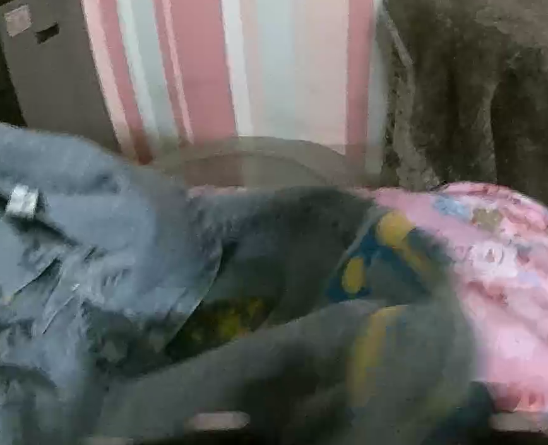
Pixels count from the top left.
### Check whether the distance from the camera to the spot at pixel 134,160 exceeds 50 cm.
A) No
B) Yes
B

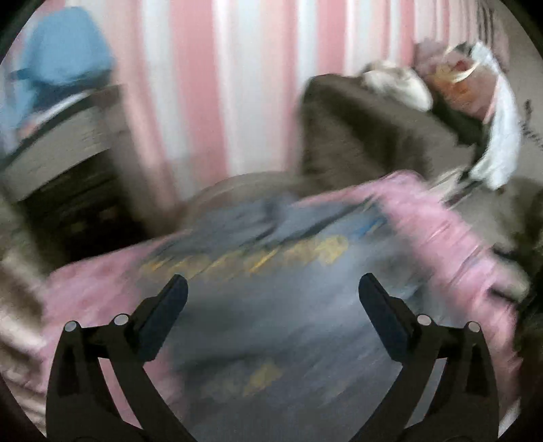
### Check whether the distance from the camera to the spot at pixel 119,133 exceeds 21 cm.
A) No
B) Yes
B

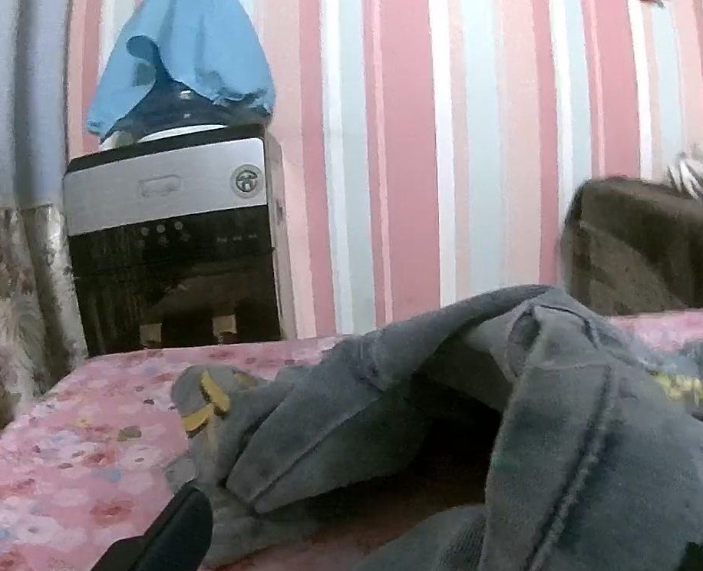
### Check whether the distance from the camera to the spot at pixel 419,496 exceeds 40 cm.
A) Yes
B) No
B

